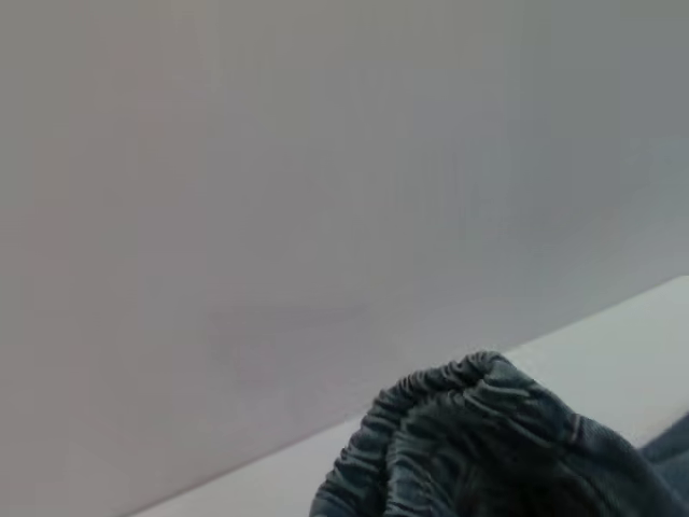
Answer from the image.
Q: Estimate the distance between the camera and the surface at [62, 241]. No need to be exact.
A: 30 cm
Q: Estimate the distance between the camera and the surface at [403, 103]. No need to be exact.
A: 33 cm
Q: Estimate the distance between the camera and the surface at [662, 67]. No need to be exact.
A: 37 cm
Q: Estimate the distance between the camera and the surface at [73, 84]. No need to be exact.
A: 27 cm
Q: Estimate the distance between the camera and the surface at [387, 349]. No need to be exact.
A: 42 cm
Q: Estimate the distance between the camera and the surface at [214, 434]. No need to be exact.
A: 40 cm
